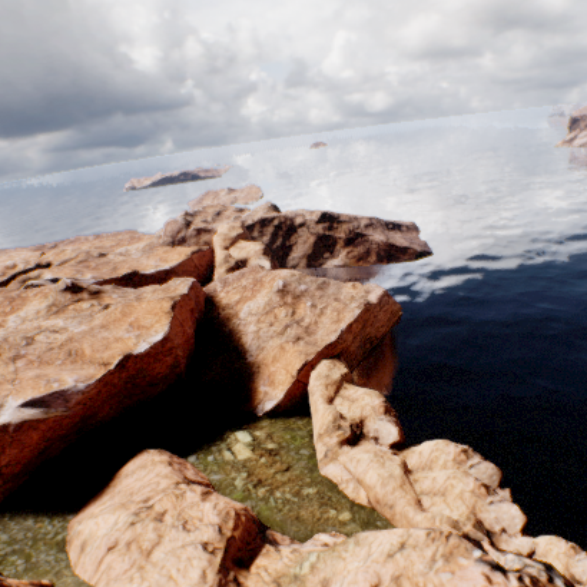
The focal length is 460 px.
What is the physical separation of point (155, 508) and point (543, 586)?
71.0ft

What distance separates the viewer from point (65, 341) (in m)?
46.1

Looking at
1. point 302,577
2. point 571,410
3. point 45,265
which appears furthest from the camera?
point 45,265

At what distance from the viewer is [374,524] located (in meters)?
30.0

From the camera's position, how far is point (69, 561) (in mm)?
26667

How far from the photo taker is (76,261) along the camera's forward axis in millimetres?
78350

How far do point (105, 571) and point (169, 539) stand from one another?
3.65 meters

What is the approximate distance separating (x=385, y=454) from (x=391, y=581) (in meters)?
16.4

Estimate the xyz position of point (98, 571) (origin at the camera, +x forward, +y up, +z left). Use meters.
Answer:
(24.48, -15.64, 10.87)

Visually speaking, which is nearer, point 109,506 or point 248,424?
point 109,506

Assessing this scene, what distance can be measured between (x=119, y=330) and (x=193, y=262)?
3299 cm

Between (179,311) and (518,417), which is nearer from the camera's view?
(518,417)

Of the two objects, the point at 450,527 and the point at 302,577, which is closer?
the point at 302,577

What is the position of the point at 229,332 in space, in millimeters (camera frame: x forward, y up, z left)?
(58922, -5453, 7979)

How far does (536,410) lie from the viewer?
1652 inches

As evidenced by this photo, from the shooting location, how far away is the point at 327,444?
122 feet

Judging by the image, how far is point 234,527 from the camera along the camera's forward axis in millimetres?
25265

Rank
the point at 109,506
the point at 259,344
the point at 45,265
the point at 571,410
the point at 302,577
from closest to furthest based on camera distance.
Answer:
1. the point at 302,577
2. the point at 109,506
3. the point at 571,410
4. the point at 259,344
5. the point at 45,265

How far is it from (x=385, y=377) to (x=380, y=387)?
213 cm

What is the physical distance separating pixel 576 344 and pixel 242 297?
4280cm

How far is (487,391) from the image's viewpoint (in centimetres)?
4590

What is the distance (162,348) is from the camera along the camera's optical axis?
4393 cm

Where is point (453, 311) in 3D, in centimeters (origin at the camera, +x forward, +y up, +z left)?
(6443, -293, -2298)
